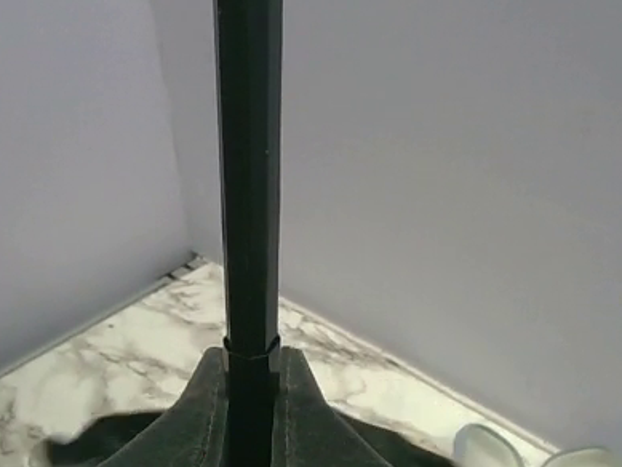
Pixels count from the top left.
The estimated depth of pixel [63, 416] from the camera is 0.637 m.
Looking at pixel [464, 218] and pixel [354, 205], the camera sits closer to pixel [464, 218].
Pixel [175, 339] lies at roughly 0.739 m from the camera.
The straight-line distance between pixel [354, 205] and pixel [63, 416] is 0.378 m.
From the look of it, pixel [486, 351] is 0.621 m from the camera.
In camera coordinates, pixel [405, 186] has a depth of 0.607 m.
Seen from the camera, pixel [458, 459] lies at a depth of 0.539 m.
Straight-line distance, pixel [405, 186] to pixel [486, 351]: 0.182 m.
